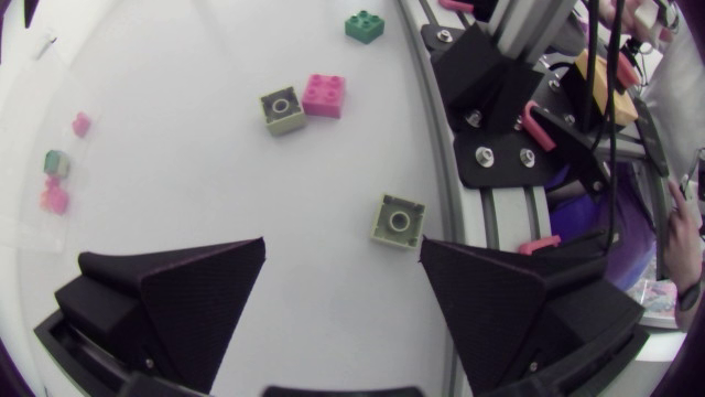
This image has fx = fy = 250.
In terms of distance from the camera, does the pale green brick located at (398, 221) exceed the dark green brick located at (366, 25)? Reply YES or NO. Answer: NO
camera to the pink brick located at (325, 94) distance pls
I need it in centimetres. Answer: Close to 19.2cm.
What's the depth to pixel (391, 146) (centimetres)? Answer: That's 20.1cm.
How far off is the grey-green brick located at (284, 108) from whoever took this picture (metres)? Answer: Looks like 0.201m.
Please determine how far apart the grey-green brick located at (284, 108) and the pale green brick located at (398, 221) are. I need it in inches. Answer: About 5.1in apart.
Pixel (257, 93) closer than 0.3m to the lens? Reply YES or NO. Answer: YES
